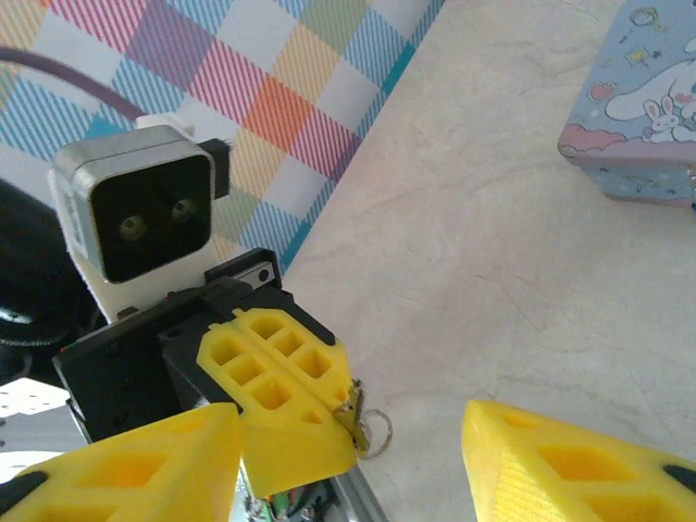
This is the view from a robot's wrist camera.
Alignment to the pastel cartoon-printed tin box at pixel (642, 109), two components please: lateral and vertical. Roughly is fine.
Answer:
Right 18 centimetres / up 4 centimetres
What's the along-axis gap between the gripper tips and the pastel cartoon-printed tin box at pixel (642, 109)? Roughly is fine.
Answer:
21 centimetres
